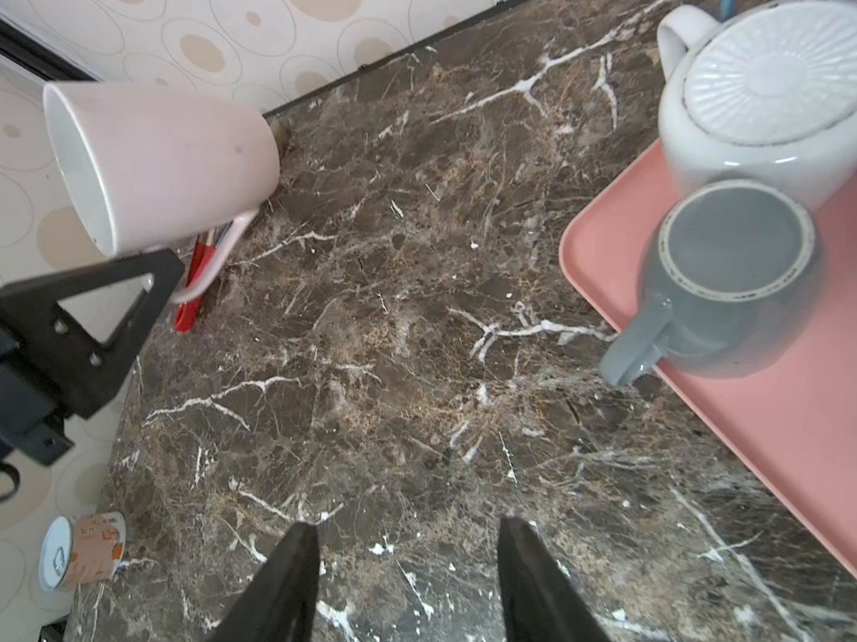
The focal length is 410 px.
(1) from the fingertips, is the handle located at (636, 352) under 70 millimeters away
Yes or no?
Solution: no
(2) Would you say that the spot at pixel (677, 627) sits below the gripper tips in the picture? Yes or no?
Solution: Yes.
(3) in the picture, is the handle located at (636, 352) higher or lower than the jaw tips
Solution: The handle located at (636, 352) is higher in the picture.
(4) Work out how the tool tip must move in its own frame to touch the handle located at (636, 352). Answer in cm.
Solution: Move the gripper 12.2 centimeters to the right, 3.0 centimeters down and 12.0 centimeters forward.
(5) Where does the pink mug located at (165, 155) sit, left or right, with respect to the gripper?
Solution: Confirmed: left.
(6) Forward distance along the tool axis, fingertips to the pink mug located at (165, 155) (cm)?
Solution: About 16.1 centimeters, forward only.
